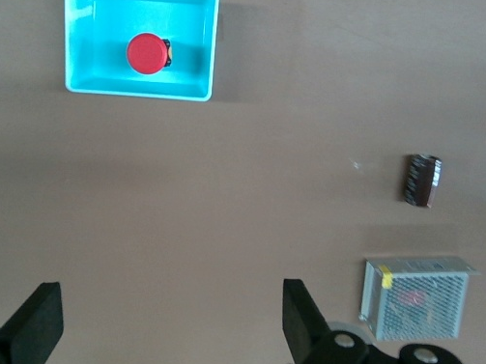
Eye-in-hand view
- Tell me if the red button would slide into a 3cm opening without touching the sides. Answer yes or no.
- No.
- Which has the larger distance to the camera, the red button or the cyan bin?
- The cyan bin.
